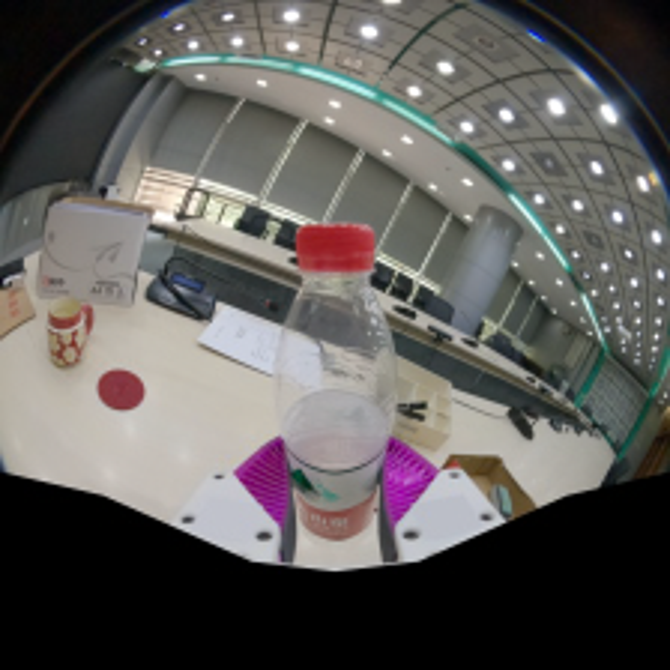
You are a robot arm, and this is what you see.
* **est. distance the red coaster at pixel x=121, y=390 to the spot at pixel x=518, y=357:** 18 ft
* **distance camera to the spot at pixel x=551, y=309:** 23 ft
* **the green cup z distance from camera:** no green cup in view
* **pixel of the table:** x=180, y=420
* **farther from lens, the spot at pixel x=459, y=360 or the spot at pixel x=228, y=168:** the spot at pixel x=228, y=168
* **box (x, y):** x=483, y=480
